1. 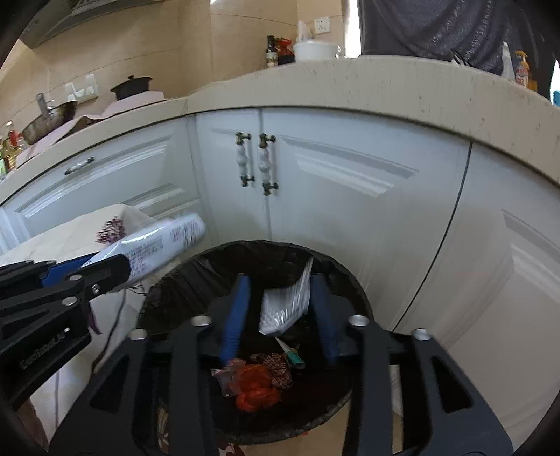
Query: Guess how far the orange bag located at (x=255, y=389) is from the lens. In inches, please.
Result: 9.0 in
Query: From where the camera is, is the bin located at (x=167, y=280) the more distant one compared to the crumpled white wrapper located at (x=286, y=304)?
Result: Yes
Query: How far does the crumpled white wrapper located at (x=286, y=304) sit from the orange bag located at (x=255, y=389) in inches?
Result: 8.2 in
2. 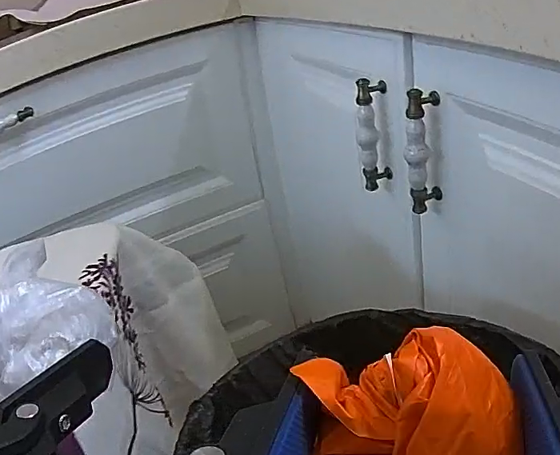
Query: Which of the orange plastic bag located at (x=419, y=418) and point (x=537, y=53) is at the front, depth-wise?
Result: The orange plastic bag located at (x=419, y=418)
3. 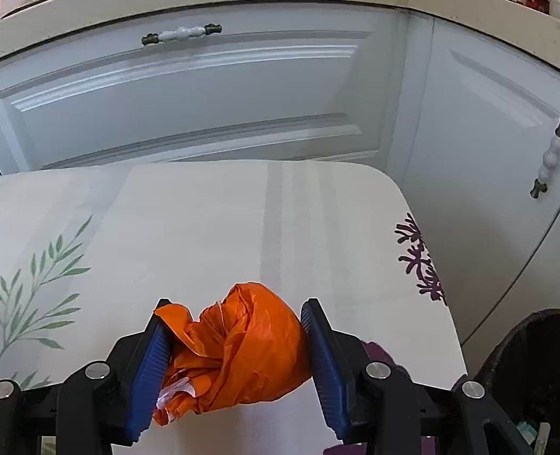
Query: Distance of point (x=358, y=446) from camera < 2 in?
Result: No
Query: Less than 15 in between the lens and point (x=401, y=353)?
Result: Yes
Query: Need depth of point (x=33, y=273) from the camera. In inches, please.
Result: 7.1 in
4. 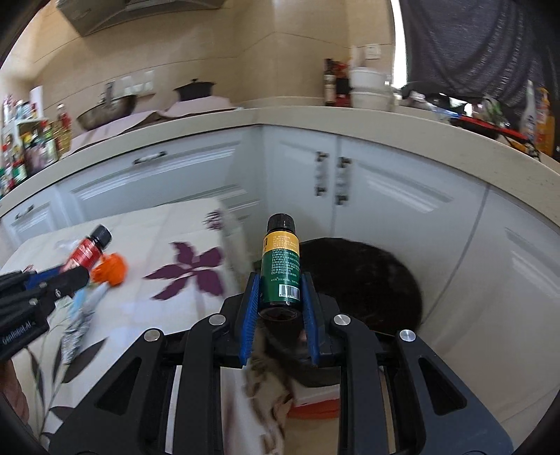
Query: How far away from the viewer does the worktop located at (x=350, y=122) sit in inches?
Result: 15.0 in
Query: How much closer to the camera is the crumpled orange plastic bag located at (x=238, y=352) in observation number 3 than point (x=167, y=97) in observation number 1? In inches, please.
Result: 33.2 in
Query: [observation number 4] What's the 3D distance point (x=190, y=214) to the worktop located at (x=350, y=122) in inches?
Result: 14.2 in
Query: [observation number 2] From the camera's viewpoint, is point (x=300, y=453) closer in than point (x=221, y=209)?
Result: Yes
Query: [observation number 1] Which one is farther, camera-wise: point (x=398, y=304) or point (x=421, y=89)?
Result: Point (x=398, y=304)
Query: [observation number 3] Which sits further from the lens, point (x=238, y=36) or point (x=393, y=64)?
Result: Point (x=393, y=64)
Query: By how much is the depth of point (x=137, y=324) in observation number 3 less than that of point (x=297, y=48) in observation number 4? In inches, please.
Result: 21.4 in
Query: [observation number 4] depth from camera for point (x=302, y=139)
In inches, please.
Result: 22.6 in
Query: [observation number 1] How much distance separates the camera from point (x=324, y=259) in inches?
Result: 11.2 in
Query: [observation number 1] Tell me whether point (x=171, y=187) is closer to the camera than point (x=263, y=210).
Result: No
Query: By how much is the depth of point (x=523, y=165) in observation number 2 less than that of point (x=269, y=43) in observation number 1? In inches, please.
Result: 11.1 in
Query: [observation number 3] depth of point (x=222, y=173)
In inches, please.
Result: 10.6 in
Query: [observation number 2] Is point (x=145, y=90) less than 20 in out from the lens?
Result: No
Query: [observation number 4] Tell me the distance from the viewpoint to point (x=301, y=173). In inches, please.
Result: 24.9 in
